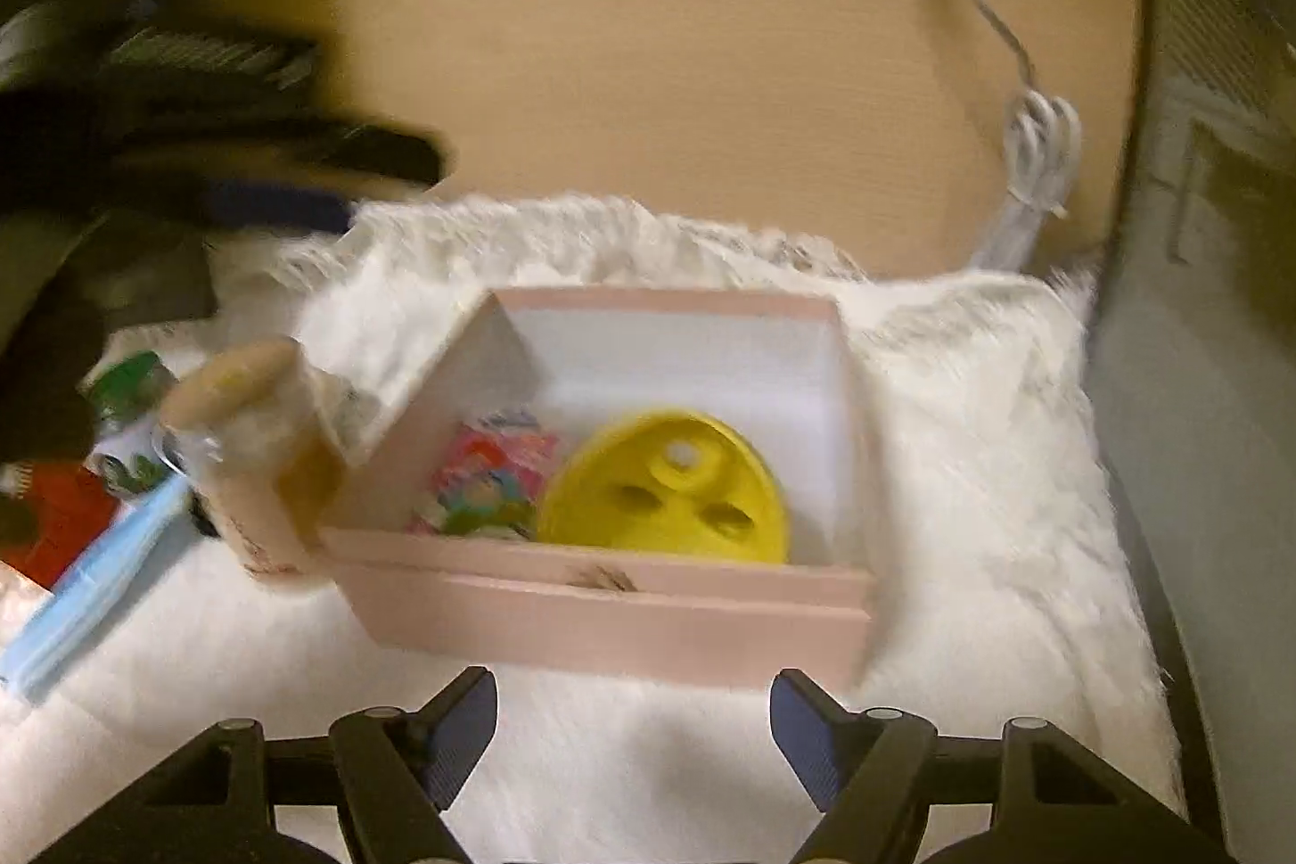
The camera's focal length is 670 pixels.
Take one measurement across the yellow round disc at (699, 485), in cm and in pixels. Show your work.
Actual span ≈ 7.7 cm
Edge pixels: (559, 472), (779, 493)
Span in pixels = √((779 − 559)² + (493 − 472)²) = 221 px
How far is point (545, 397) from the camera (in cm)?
38.7
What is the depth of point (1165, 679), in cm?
19.6
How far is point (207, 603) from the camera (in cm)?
28.5
